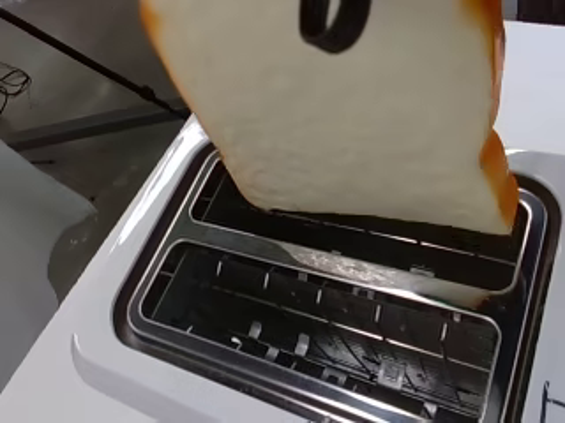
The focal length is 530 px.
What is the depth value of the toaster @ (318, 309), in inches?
About 8.9 in.

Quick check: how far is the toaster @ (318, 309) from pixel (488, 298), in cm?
About 7.0 cm.

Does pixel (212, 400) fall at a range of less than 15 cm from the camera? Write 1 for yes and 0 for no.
0

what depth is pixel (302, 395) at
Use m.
About 0.189 m.

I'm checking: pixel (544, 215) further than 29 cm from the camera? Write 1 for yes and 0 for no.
0

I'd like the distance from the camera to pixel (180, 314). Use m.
About 0.242 m.

